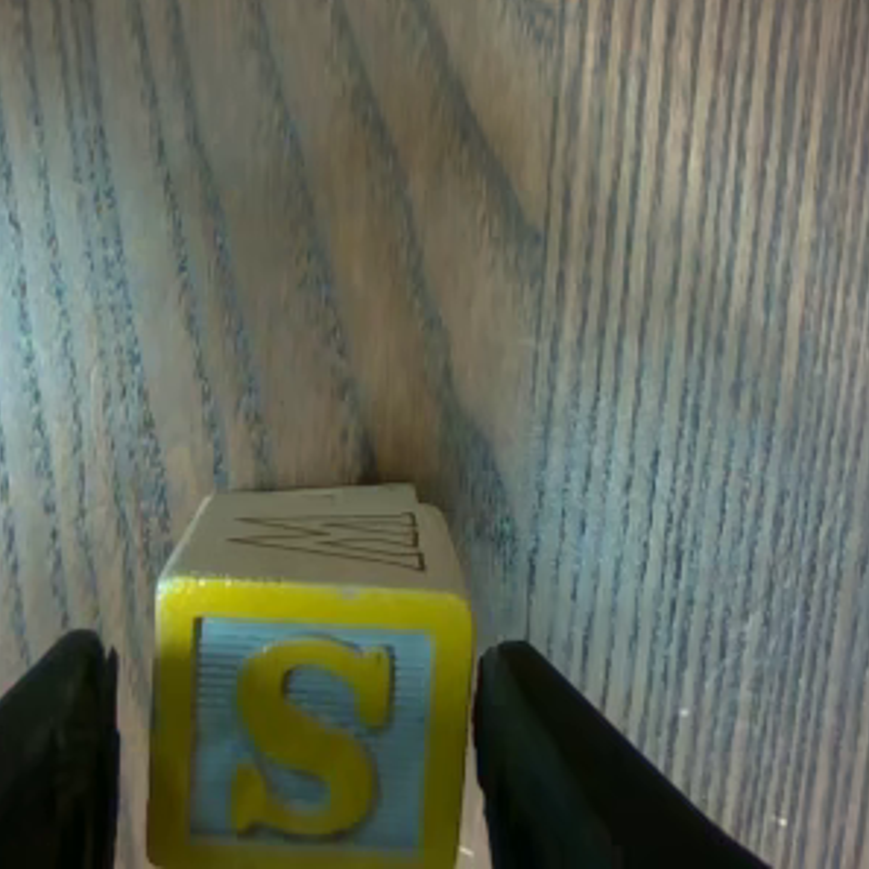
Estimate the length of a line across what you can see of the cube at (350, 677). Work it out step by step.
Actual span ≈ 2.8 cm
Edges: (156, 677), (469, 677)
Apparent span = 469 - 156 = 313 px
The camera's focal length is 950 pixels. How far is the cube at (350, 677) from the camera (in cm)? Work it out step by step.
Depth = focal length · actual span / apparent span = 950 · 2.8 / 313 = 8.5 cm
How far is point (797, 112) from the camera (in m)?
0.141
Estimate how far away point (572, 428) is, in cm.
14.6
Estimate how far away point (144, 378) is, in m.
0.148
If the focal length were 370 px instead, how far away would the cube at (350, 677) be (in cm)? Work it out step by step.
Depth = focal length · actual span / apparent span = 370 · 2.8 / 313 = 3.3 cm
